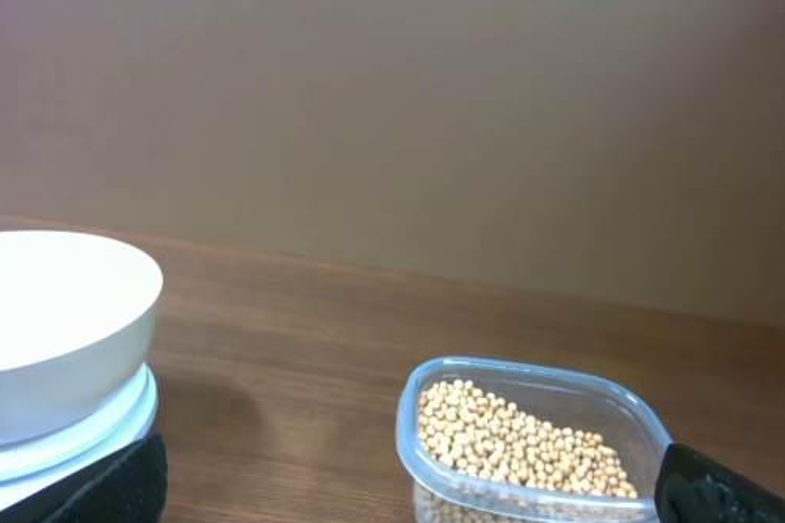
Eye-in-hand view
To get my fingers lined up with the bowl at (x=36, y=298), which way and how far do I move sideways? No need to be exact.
Close to 27 cm to the left.
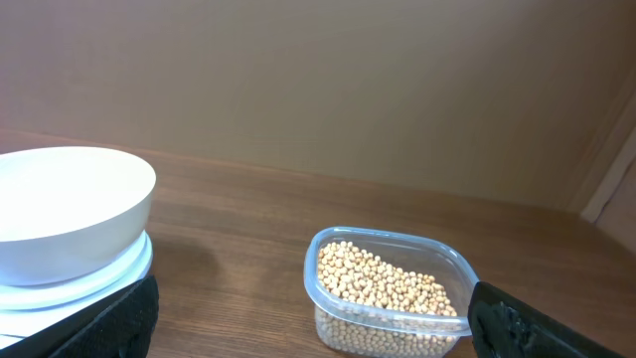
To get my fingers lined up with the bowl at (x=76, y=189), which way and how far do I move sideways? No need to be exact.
Close to 27 cm to the left.
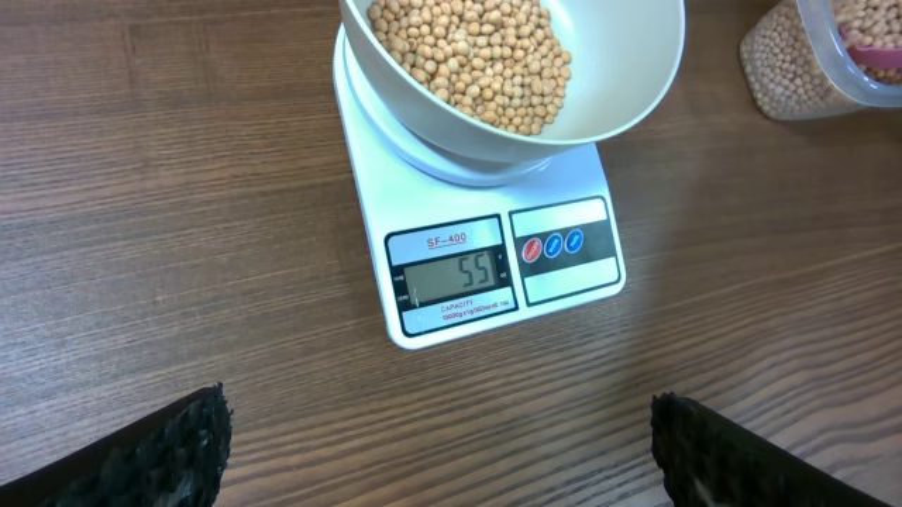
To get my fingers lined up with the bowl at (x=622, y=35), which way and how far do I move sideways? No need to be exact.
Close to 9 cm to the right.
